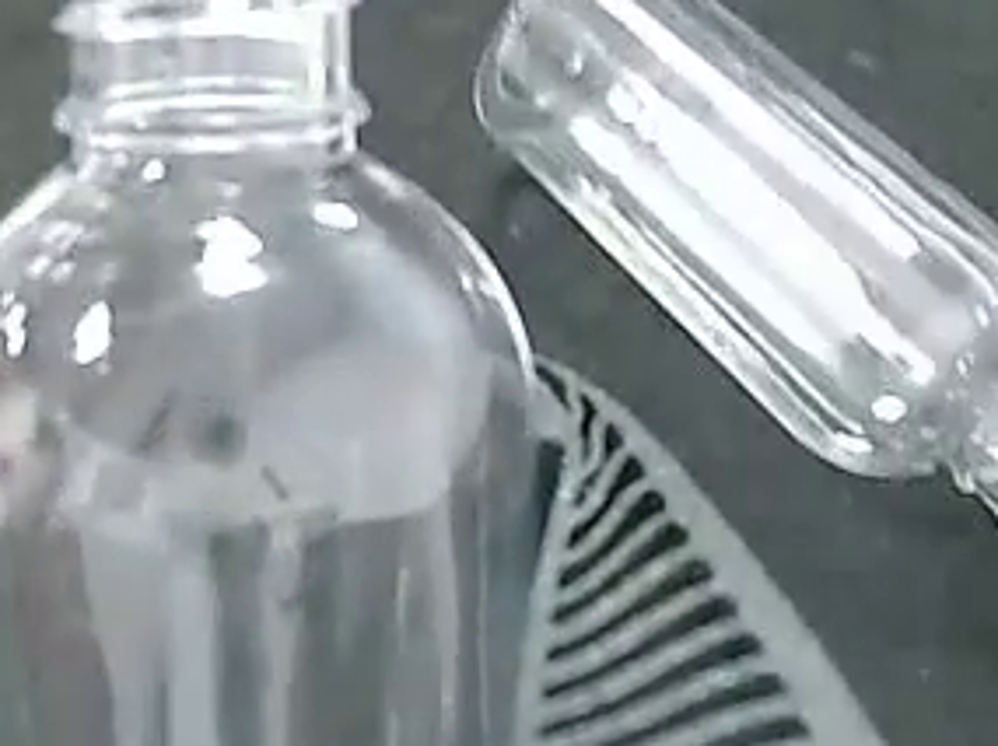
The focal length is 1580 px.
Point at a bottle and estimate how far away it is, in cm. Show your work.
Pixel: (877, 313)
Opposite edges: (719, 358), (892, 142)
Size in the image = sqrt((892 - 719)**2 + (358 - 142)**2) = 277 px
Physical size ~ 4.1 cm
Distance from the camera = focal length * physical size / size in the image = 1580 * 4.1 / 277 = 23.4 cm
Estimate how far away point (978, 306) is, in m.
0.220
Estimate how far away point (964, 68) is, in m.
0.292
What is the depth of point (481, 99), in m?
0.273
